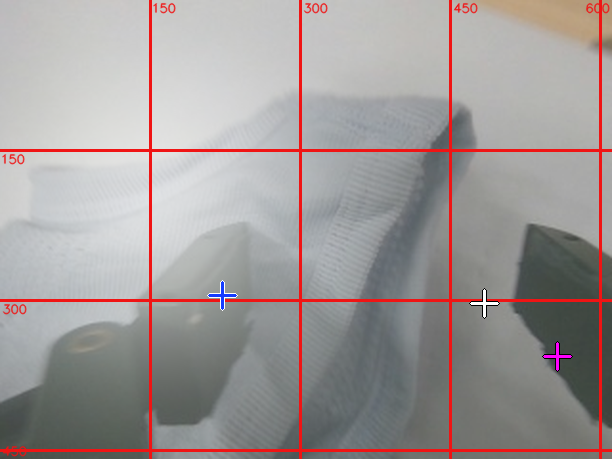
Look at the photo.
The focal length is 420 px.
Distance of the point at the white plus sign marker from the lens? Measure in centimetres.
That's 12.2 centimeters.
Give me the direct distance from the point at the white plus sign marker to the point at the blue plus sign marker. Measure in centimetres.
roughly 7.9 centimeters
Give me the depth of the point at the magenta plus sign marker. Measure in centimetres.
About 7.9 centimeters.
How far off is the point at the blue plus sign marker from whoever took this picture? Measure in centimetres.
It's 8.8 centimeters away.
